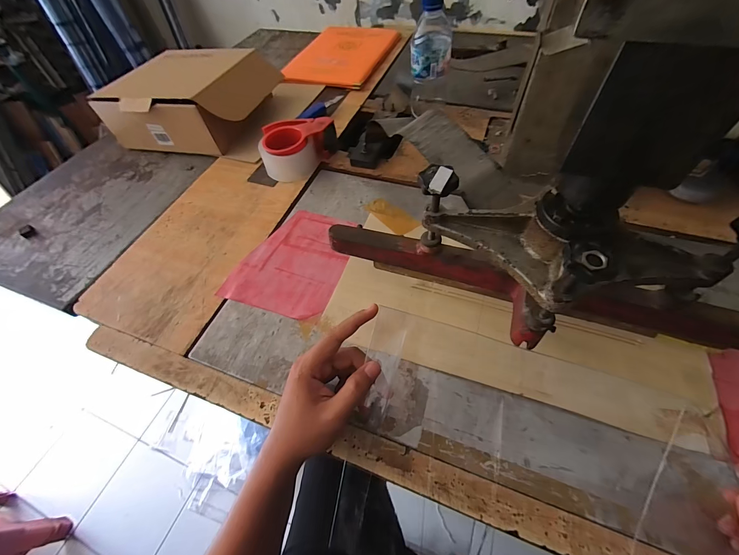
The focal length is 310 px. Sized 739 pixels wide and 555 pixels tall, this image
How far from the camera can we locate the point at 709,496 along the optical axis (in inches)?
11.42

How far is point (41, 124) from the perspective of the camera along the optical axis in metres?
1.790

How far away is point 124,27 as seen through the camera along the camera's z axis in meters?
1.529

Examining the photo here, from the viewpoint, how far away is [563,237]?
259mm

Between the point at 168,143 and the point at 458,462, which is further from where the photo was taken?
the point at 168,143

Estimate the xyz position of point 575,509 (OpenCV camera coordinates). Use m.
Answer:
(0.194, 0.218, 0.294)

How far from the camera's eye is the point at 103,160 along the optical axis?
69.4 centimetres

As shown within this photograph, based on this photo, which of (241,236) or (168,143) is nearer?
(241,236)

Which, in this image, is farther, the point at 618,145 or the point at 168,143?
the point at 168,143

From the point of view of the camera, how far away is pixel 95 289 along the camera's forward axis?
1.574ft

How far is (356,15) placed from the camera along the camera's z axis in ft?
4.813

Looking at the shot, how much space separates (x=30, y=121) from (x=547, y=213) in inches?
108.22

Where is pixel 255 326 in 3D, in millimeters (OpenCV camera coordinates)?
(-155, 67, 424)

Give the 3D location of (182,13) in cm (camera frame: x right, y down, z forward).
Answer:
(-99.1, -139.5, 165.6)

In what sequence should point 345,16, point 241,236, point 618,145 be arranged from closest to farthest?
point 618,145 < point 241,236 < point 345,16

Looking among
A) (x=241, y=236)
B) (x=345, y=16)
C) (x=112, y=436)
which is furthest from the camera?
(x=345, y=16)

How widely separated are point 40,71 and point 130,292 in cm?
204.8

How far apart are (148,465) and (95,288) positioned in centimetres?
104.6

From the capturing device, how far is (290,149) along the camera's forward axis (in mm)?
577

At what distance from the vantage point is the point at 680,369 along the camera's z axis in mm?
359

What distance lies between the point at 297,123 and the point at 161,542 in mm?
1372

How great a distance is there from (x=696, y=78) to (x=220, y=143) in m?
0.700

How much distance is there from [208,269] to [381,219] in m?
0.289
